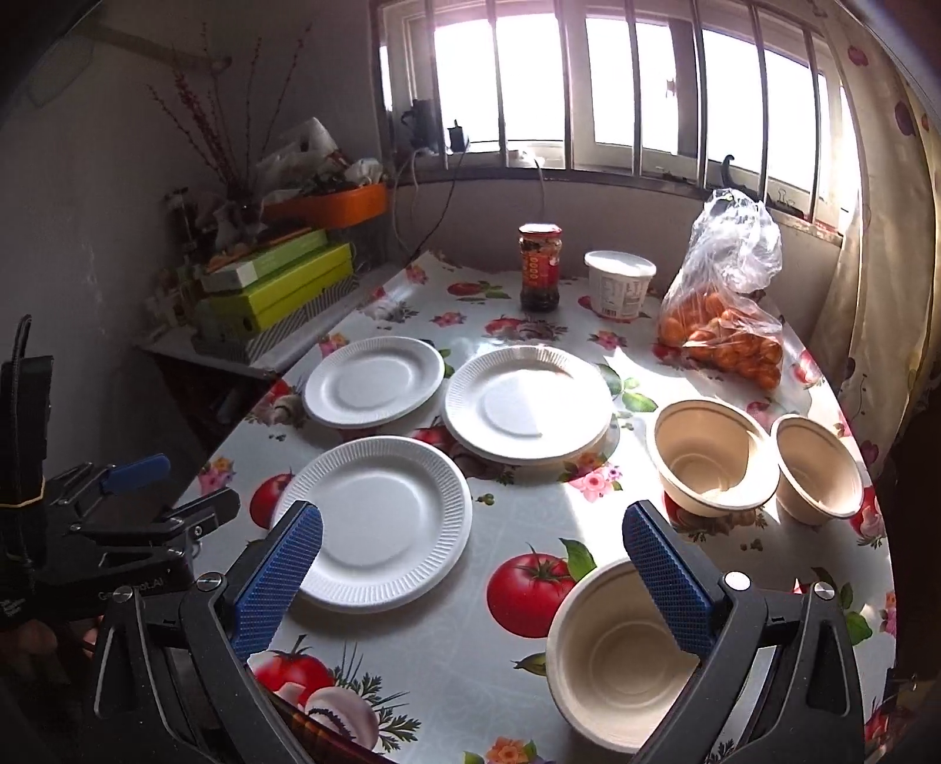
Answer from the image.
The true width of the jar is 5.8cm.
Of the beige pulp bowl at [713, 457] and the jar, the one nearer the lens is the beige pulp bowl.
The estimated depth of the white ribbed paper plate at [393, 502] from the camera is 29.4cm.
